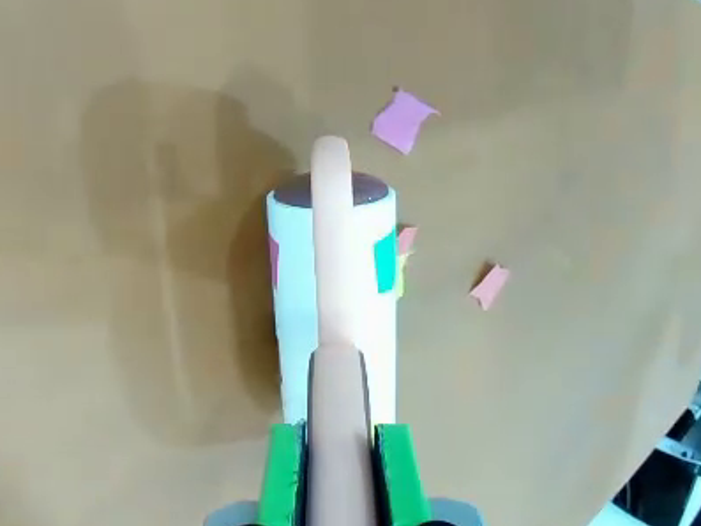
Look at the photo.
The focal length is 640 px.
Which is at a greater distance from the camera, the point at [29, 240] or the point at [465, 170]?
It would be the point at [465, 170].
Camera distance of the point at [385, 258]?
About 7.6 inches.
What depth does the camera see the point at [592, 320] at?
I'd say 19.5 inches.
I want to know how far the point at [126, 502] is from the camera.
I'd say 8.8 inches.
